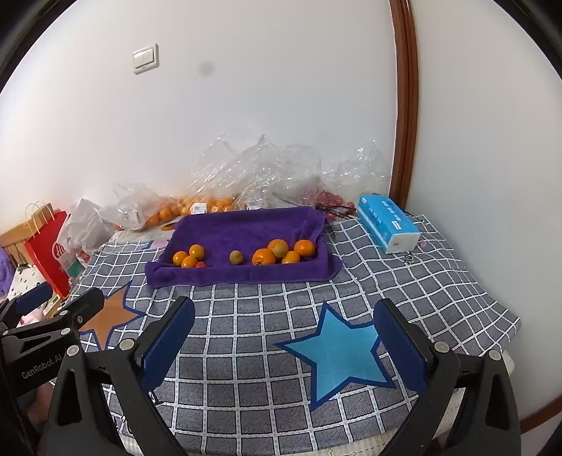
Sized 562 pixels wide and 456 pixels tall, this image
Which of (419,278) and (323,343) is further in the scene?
(419,278)

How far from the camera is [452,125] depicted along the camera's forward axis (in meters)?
0.399

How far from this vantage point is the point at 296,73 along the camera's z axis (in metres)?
0.512

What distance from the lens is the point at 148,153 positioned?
0.579m

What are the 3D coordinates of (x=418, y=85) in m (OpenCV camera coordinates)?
(0.425, -0.454, 0.480)

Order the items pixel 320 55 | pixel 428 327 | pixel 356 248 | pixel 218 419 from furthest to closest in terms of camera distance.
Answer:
pixel 320 55
pixel 356 248
pixel 428 327
pixel 218 419

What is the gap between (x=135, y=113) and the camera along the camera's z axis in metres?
0.503

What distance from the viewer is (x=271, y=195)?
1.833ft

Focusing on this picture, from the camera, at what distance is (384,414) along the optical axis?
0.174 m

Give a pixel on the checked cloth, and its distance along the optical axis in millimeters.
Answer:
(244,315), 326 millimeters

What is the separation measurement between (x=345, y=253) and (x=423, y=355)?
0.393 metres

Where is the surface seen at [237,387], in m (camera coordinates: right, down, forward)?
(-0.057, 0.203, 0.223)

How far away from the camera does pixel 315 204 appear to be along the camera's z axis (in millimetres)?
563

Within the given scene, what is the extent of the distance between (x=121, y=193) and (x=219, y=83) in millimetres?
398

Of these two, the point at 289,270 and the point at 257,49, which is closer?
the point at 289,270

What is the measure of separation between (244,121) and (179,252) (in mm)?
403

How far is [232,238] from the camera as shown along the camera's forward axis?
503 mm

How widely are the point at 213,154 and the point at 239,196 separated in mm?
135
